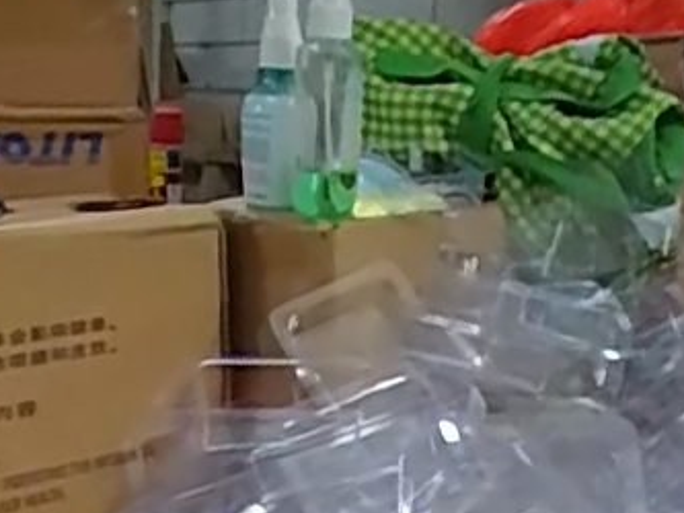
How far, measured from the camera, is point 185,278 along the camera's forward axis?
23.13 inches

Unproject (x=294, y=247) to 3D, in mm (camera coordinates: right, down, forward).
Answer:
(-24, -5, 599)

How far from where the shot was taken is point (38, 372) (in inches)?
21.87

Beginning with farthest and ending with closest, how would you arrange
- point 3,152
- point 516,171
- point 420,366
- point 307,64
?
point 3,152 → point 516,171 → point 307,64 → point 420,366

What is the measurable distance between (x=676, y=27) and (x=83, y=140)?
1.360 ft

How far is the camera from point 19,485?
55.7cm

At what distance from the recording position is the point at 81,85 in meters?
0.904

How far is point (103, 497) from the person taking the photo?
22.91 inches

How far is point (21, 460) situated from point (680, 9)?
1.729ft

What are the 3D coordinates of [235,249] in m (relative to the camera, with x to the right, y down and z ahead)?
(-0.058, -0.004, 0.630)

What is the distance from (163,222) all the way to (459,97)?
0.665ft

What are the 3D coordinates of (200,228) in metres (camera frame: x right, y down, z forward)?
(-0.074, -0.015, 0.606)

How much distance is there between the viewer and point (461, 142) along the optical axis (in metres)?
0.699

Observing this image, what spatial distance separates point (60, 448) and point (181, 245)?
0.115 metres

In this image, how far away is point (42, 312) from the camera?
1.794ft

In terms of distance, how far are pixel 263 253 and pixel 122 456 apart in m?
0.126

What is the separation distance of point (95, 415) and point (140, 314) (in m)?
0.054

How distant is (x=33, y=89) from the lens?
876 mm

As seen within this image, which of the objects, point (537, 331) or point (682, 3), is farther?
point (682, 3)

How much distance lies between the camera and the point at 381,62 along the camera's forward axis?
2.405 feet

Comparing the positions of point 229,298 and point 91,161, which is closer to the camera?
point 229,298

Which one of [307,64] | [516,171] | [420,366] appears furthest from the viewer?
[516,171]

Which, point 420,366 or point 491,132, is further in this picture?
point 491,132
